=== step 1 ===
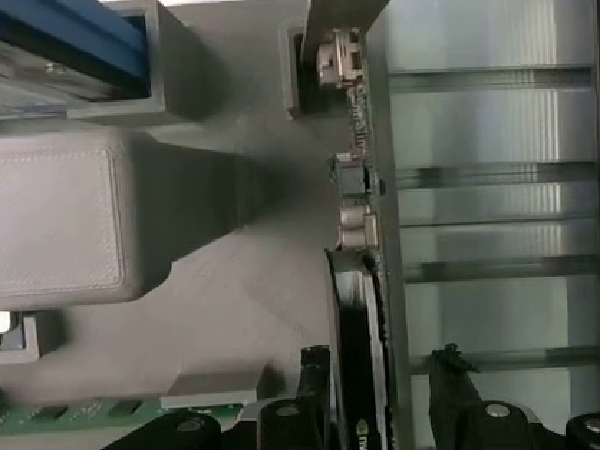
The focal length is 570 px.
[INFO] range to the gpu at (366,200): 156 millimetres
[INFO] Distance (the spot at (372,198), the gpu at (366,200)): 3 millimetres
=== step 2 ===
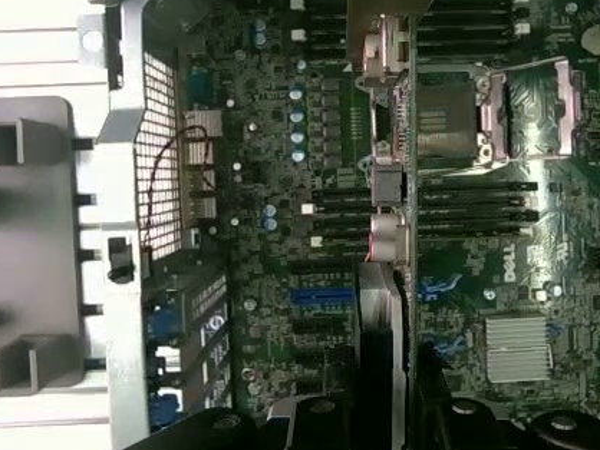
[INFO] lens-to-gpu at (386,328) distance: 135 millimetres
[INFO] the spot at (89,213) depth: 424 millimetres
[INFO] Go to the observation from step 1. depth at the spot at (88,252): 92 millimetres
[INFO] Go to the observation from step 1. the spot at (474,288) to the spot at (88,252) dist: 179 millimetres
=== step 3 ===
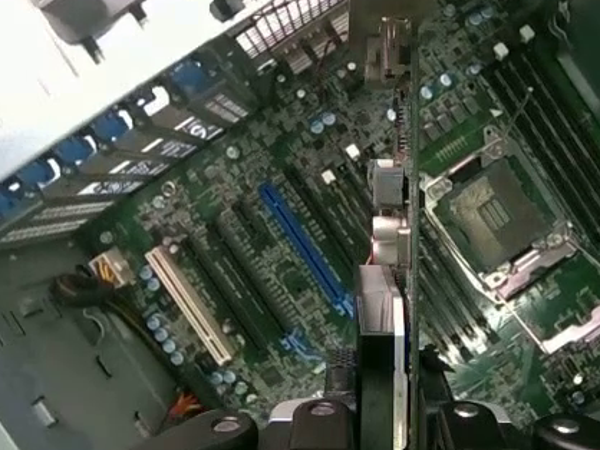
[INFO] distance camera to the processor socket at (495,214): 362 millimetres
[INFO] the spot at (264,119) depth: 371 millimetres
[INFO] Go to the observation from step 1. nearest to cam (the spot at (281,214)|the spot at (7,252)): The spot at (7,252)
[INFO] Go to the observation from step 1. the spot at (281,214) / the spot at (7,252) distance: 145 millimetres
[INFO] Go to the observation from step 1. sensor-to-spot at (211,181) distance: 173 millimetres
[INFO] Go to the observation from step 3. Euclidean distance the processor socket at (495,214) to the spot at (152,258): 223 millimetres
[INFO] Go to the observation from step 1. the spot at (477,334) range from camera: 236 millimetres
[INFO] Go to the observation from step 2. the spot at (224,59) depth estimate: 383 millimetres
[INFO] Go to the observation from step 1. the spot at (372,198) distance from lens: 153 millimetres
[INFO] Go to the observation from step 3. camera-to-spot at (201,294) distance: 382 millimetres
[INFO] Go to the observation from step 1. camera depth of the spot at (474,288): 234 millimetres
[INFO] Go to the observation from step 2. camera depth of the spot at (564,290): 374 millimetres
